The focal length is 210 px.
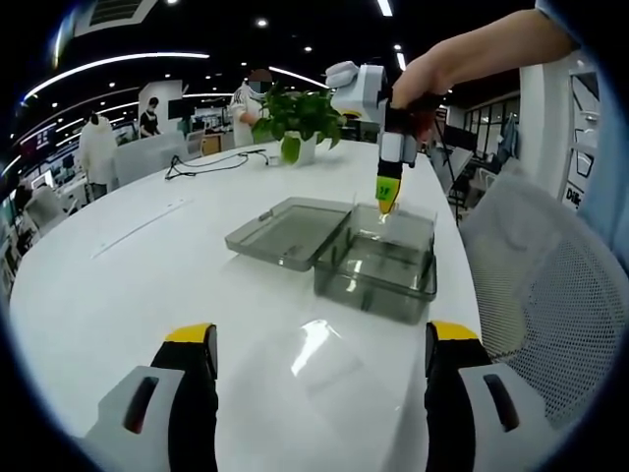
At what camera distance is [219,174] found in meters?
0.62

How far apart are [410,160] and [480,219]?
0.768 ft

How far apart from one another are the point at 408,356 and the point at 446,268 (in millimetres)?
158

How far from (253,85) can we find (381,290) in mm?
1694

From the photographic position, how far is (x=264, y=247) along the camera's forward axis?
23.5 centimetres

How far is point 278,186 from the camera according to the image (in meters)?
0.51

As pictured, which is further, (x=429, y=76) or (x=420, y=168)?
(x=420, y=168)

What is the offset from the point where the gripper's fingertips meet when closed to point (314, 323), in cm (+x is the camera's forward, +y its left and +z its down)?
(6.4, 0.9, 2.3)

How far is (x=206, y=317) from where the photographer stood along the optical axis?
0.17 m

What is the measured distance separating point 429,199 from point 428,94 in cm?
37.5

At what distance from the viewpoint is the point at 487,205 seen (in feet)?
0.98

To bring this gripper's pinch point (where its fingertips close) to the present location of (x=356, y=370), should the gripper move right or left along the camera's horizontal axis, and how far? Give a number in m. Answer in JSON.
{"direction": "right", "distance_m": 0.026}

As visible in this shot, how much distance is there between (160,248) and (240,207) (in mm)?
180

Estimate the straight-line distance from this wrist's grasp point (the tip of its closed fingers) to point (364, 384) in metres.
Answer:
0.07

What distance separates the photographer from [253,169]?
0.68m

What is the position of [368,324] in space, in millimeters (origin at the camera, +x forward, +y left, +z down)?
(178, -46, 84)

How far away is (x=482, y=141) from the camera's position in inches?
141.55

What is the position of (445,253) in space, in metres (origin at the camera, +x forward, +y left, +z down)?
(0.285, -0.200, 0.029)

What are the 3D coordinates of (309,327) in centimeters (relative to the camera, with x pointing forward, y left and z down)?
(17.5, 0.9, 8.4)

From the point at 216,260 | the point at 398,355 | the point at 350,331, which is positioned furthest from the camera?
the point at 216,260

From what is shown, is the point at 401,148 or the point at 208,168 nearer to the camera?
the point at 401,148

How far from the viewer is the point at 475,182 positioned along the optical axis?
79.02 inches

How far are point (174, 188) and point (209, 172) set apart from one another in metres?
0.17

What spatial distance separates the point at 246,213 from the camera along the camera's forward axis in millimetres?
372

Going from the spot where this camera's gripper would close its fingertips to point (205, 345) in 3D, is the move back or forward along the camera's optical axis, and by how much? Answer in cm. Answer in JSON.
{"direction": "back", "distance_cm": 3.7}

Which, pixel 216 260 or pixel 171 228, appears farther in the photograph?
pixel 171 228

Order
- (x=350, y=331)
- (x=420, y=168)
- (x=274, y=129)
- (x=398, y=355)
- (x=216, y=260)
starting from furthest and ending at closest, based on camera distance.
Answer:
(x=420, y=168), (x=274, y=129), (x=216, y=260), (x=350, y=331), (x=398, y=355)
